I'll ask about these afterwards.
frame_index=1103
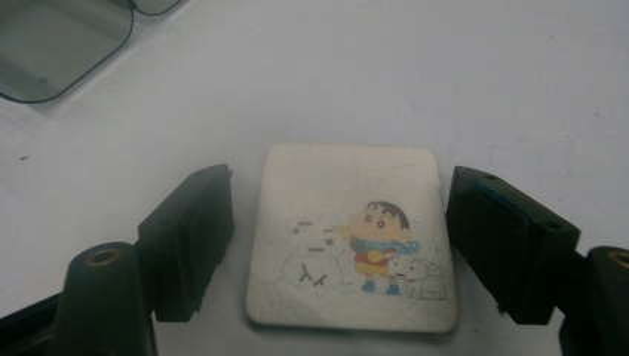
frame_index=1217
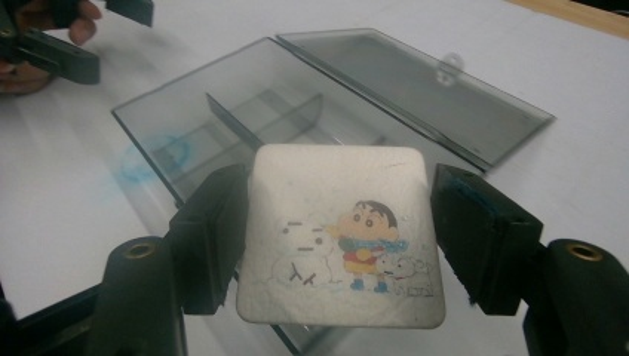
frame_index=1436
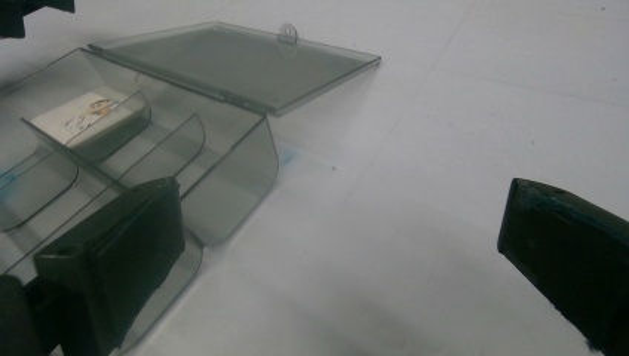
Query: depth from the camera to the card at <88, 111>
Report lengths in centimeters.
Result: 22.7 cm
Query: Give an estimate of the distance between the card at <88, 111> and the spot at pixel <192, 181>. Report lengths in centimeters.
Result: 10.4 cm
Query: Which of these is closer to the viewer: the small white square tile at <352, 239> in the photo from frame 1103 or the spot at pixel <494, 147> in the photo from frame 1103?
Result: the small white square tile at <352, 239> in the photo from frame 1103
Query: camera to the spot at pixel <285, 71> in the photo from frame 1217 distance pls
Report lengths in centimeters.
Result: 28.9 cm
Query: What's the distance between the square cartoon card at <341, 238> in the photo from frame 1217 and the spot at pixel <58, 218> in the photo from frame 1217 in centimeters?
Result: 20.5 cm
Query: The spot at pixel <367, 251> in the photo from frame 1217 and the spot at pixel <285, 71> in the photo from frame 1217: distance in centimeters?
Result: 23.6 cm
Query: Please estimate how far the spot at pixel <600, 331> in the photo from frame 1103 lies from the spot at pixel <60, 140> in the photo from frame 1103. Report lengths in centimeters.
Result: 16.0 cm
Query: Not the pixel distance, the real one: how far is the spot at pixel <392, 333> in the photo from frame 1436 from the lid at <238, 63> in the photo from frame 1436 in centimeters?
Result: 23.7 cm
